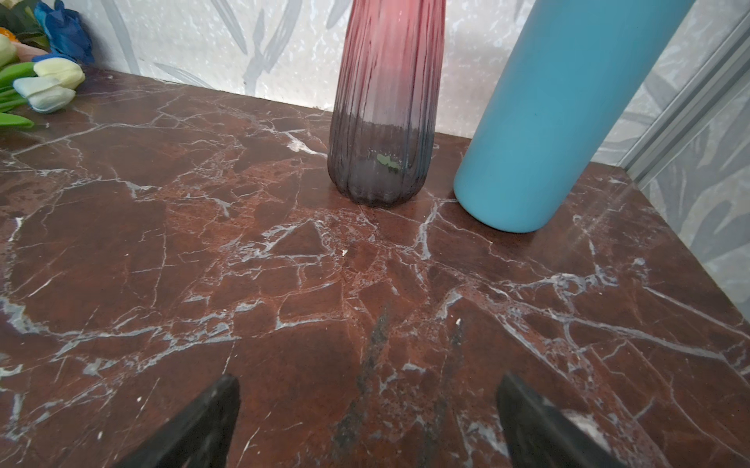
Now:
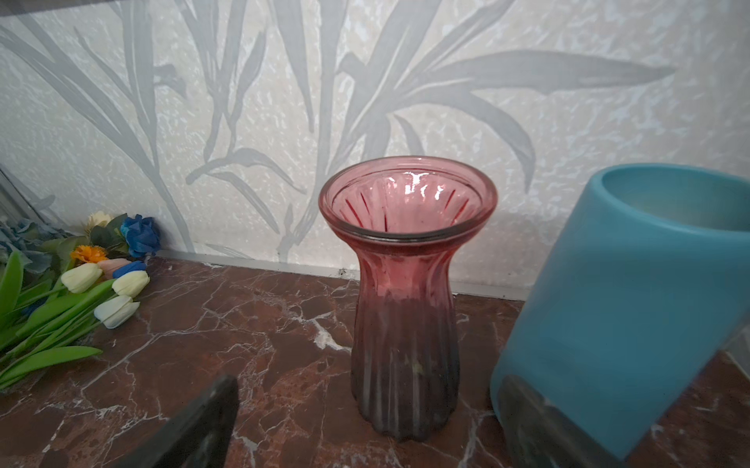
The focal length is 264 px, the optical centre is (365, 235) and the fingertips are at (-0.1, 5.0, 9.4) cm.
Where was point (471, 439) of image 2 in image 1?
[433, 213]
